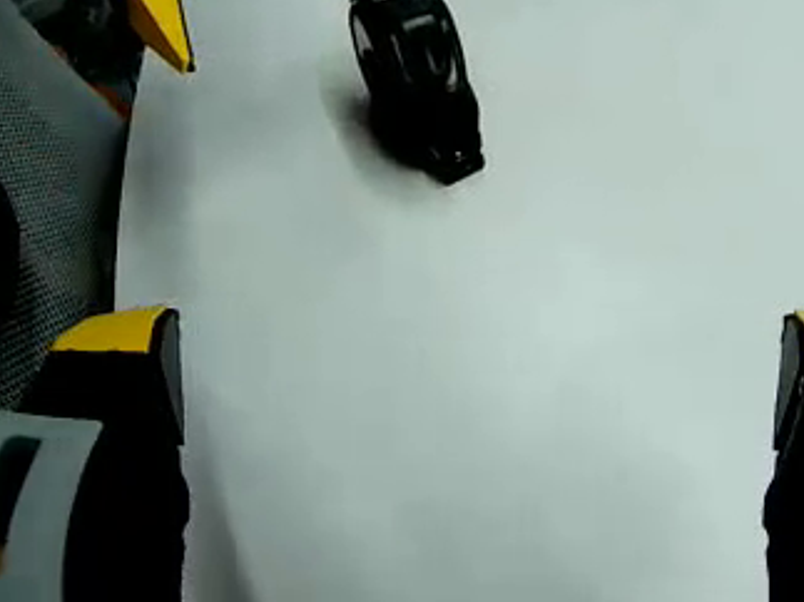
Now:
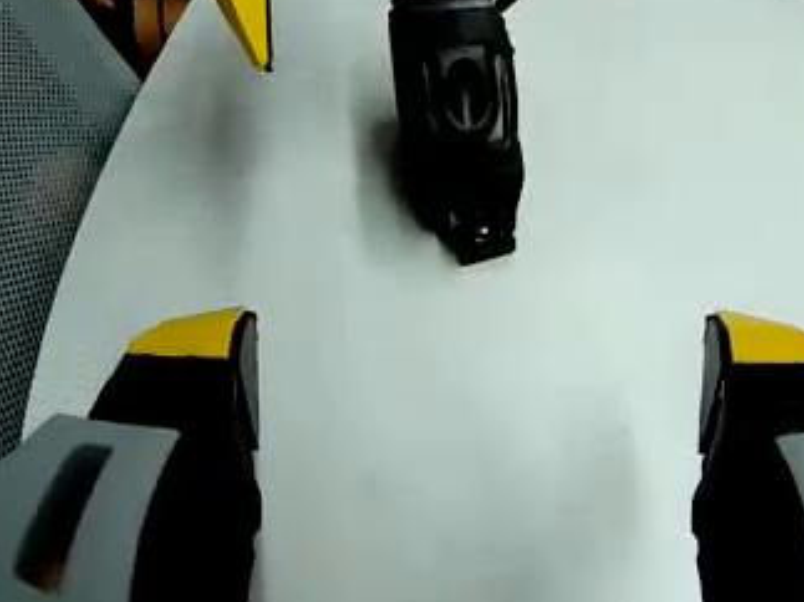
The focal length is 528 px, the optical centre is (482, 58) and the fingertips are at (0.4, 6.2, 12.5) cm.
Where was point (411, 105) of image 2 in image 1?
[381, 74]
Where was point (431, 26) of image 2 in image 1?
[392, 7]
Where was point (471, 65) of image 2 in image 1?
[427, 29]
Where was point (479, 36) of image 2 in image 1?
[426, 8]
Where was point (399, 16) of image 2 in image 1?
[362, 8]
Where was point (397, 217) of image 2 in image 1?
[385, 163]
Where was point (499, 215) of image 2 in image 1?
[468, 138]
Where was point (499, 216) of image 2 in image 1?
[469, 139]
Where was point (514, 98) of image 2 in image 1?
[459, 50]
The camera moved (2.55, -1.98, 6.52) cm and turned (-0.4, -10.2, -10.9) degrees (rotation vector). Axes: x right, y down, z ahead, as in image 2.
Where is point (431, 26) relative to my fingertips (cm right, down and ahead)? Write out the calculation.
In image 1: (392, 7)
Lens distortion: small
With the camera's turn undone = (392, 7) rotated by (0.4, 10.2, 10.9) degrees = (498, -3)
Parallax in x = 498 - 431 = 67 px
Pixels from centre = 498 - 482 = 16 px
Depth = (focal length * move right - pixels from centre * move ahead) / parallax = (528 * 2.55 - 16 * 6.52) / 67 = (1346.4 - 104.32) / 67 = 1242.08 / 67 = 18.5 cm
Right of the camera = (x - centre x) * depth / focal length = (431 - 482) * 18.5 / 528 = -1.8 cm
Down from the camera = (y - centre y) * depth / focal length = (26 - 58) * 18.5 / 528 = -1.1 cm
Offset = (right, down, depth) - fingertips = (-1.8, -1.1, 18.5) - (0.4, 6.2, 12.5) = (-2.2, -7.3, 6.0) cm
Would the fingertips close on that exact spot? no
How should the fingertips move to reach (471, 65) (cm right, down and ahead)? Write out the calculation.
In image 1: (427, 29)
Lens distortion: small
With the camera's turn undone = (427, 29) rotated by (0.4, 10.2, 10.9) degrees = (528, 24)
Parallax in x = 528 - 471 = 57 px
Pixels from centre = 528 - 482 = 46 px
Depth = (focal length * move right - pixels from centre * move ahead) / parallax = (528 * 2.55 - 46 * 6.52) / 57 = (1346.4 - 299.92) / 57 = 1046.48 / 57 = 18.4 cm
Right of the camera = (x - centre x) * depth / focal length = (471 - 482) * 18.4 / 528 = -0.4 cm
Down from the camera = (y - centre y) * depth / focal length = (65 - 58) * 18.4 / 528 = 0.2 cm
Offset = (right, down, depth) - fingertips = (-0.4, 0.2, 18.4) - (0.4, 6.2, 12.5) = (-0.8, -6.0, 5.9) cm
Would the fingertips close on that exact spot? no
